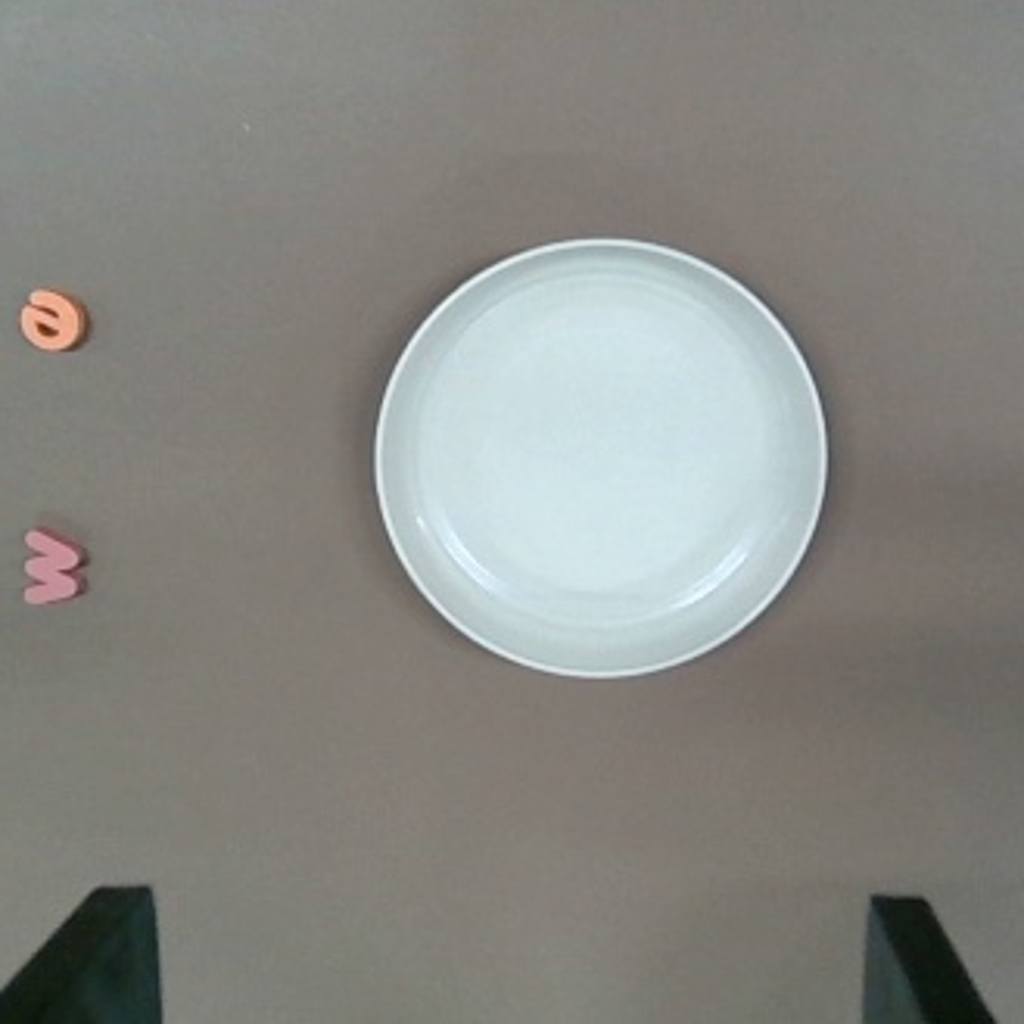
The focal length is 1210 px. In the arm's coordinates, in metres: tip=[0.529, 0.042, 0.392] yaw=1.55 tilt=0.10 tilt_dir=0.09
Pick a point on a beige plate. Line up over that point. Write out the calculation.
Beige plate: pixel (605, 455)
Where the gripper would land: (558, 427)
Error right in the picture ≈ 0.021 m
Error up in the picture ≈ -0.015 m
Picture right, in the arm's axes = (cos(yaw), sin(yaw)) = (cos(1.55), sin(1.55)) = (0.021, 1.000)
Picture up, in the arm's axes = (-sin(yaw), cos(yaw)) = (-1.000, 0.021)
Move = error right × picture right + error up × picture up = 0.021 × (0.021, 1.000) + (-0.015) × (-1.000, 0.021) = (0.015, 0.021) m
Goal = tip + move = (0.529, 0.042) + (0.015, 0.021) = (0.544, 0.063) m
Distance to move = √(0.015² + 0.021²) = 0.026 m
Lined up already (within 0.02 m)? 0.026 ≥ 0.02, so no
